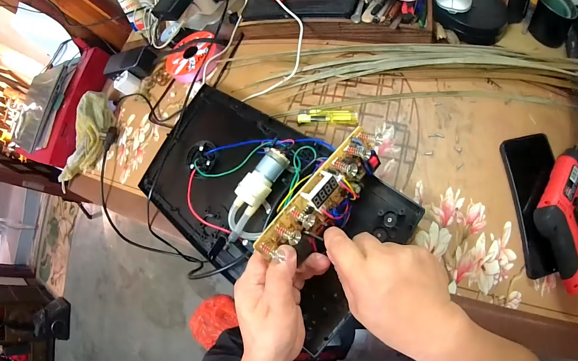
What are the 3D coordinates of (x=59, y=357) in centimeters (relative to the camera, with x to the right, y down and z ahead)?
(-178.5, 134.5, 149.3)

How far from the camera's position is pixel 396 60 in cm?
35.5

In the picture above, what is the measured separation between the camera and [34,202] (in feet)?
5.62

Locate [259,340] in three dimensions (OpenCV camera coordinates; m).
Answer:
(-0.024, 0.137, 0.229)

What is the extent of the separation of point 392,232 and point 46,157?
2.326 feet

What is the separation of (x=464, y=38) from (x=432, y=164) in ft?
0.80

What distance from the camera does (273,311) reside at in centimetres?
22.9

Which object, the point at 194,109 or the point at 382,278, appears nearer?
the point at 382,278

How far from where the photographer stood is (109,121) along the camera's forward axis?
536 mm

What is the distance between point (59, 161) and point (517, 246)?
90.7 centimetres

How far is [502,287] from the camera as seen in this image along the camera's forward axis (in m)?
0.26

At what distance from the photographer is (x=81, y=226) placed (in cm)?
158.2

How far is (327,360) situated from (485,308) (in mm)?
287

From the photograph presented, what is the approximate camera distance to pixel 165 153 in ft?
1.42

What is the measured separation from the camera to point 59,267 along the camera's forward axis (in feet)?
5.39

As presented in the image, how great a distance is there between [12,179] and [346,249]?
2048 mm

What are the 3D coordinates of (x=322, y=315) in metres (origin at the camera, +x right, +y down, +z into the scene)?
(0.039, 0.147, 0.303)

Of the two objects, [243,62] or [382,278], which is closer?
[382,278]

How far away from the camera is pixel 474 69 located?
33.3cm

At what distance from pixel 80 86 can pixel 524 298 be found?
2.924 feet
